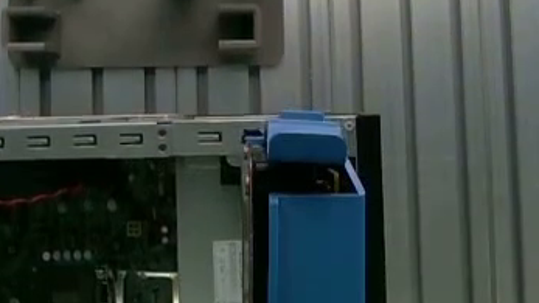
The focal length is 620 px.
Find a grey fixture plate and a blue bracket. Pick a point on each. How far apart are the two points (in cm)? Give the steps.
Grey fixture plate: at (92, 0), depth ≈ 45.8 cm
Blue bracket: at (316, 277), depth ≈ 12.6 cm
Gap across the image ≈ 16.6 cm
Depth gap = 45.8 - 12.6 = 33.2 cm
Distance = sqrt(gap across the image^2 + depth gap^2) = sqrt(16.6^2 + 33.2^2) = 37.1 cm
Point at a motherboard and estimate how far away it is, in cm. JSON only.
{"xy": [19, 277], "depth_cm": 43.7}
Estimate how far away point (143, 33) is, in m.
0.46
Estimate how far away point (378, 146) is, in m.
0.30
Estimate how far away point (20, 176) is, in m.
0.43
